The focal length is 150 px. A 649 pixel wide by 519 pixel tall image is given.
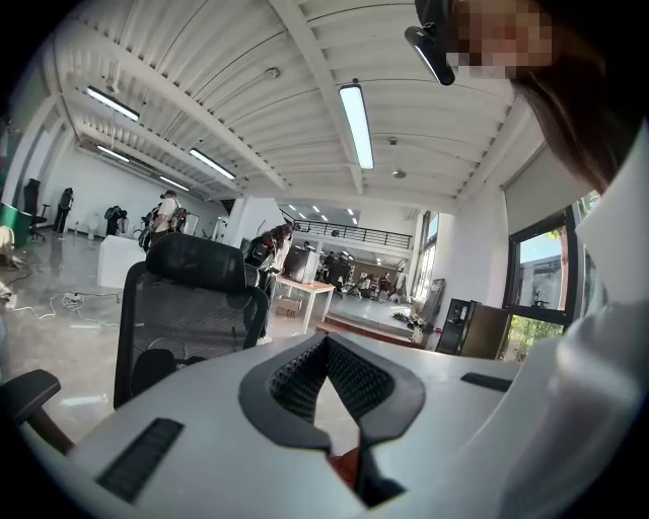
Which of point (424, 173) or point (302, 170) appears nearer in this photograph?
point (424, 173)

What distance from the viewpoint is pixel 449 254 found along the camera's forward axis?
263.1cm

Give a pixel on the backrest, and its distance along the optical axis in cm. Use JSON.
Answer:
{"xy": [188, 309], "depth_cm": 39.2}

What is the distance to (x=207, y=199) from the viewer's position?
426.6 cm

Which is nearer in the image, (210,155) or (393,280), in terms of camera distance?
(210,155)

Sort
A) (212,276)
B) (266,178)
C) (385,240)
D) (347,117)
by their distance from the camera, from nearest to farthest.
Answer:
(212,276) < (347,117) < (266,178) < (385,240)

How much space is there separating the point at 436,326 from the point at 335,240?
3765 mm

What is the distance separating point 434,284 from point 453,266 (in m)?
0.699

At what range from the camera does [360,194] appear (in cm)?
307.3

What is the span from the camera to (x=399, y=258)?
4.894 meters

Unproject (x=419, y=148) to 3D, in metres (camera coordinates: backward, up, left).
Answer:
(-1.676, 1.557, -1.333)

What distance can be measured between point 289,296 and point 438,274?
3.395m

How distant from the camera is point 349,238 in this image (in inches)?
199.29

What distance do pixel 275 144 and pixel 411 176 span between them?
2498 mm

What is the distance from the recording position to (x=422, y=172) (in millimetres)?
2126

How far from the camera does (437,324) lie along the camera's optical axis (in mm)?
2314

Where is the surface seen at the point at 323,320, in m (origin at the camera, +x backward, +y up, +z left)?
(-2.733, -1.157, 0.011)

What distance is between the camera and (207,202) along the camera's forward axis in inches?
171.23
